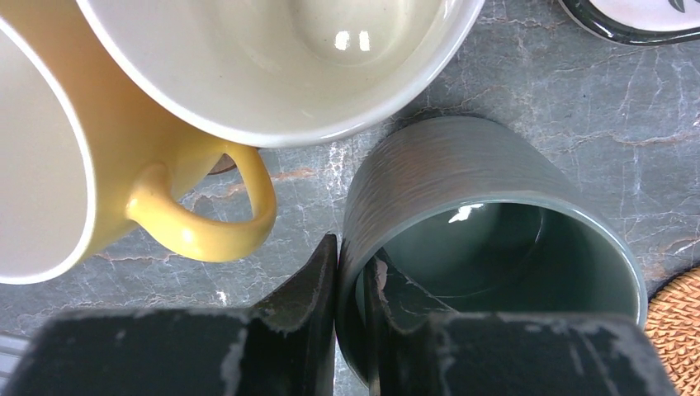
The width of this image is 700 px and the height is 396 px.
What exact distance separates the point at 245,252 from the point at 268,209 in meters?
0.017

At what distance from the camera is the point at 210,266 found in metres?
0.226

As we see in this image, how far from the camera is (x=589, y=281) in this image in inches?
4.88

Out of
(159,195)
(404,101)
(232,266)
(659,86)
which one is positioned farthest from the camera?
(232,266)

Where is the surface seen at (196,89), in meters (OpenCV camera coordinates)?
(-0.035, -0.024, 0.079)

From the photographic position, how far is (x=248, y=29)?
11.9cm

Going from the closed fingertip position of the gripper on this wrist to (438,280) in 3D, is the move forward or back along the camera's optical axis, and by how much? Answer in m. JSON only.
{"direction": "forward", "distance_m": 0.044}

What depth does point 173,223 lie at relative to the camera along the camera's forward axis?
0.096 metres

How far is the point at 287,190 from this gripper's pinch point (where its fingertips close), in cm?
6.5

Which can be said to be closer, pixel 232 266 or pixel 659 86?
pixel 659 86

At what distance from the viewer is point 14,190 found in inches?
4.71

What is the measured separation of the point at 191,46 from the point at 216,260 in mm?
57

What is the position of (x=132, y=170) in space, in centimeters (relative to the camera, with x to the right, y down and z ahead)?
(-6.0, -0.8, 9.5)

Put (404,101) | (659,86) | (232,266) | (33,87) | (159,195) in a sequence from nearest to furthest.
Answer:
(404,101), (159,195), (33,87), (659,86), (232,266)

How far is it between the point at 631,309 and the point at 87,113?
0.500 ft

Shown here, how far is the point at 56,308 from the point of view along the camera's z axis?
0.262 metres

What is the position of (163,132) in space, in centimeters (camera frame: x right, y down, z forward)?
(-5.7, -2.0, 10.6)

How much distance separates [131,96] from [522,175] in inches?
4.31

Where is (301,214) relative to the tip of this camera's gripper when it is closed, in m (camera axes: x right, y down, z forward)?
(-0.029, -0.010, 0.054)

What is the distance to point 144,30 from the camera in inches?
3.00

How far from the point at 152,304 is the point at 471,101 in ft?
0.795

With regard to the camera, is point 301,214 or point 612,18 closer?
point 612,18

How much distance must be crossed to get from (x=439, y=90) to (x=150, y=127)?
0.403ft

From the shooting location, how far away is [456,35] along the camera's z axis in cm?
6.1

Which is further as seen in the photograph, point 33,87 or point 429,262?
point 429,262

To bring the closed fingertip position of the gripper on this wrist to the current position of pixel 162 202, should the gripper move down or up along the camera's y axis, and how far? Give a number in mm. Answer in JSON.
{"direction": "up", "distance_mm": 18}

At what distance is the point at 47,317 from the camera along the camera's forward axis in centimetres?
26.7
